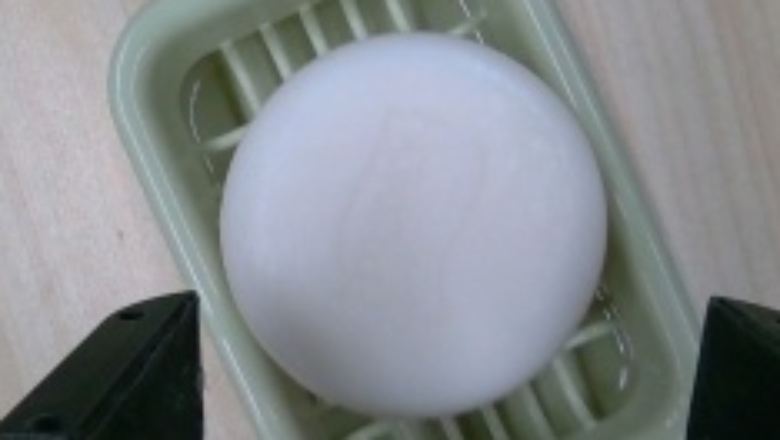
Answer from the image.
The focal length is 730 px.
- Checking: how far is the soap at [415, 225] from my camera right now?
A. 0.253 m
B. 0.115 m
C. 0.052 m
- B
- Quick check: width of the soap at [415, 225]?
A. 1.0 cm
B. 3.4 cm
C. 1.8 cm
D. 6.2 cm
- D
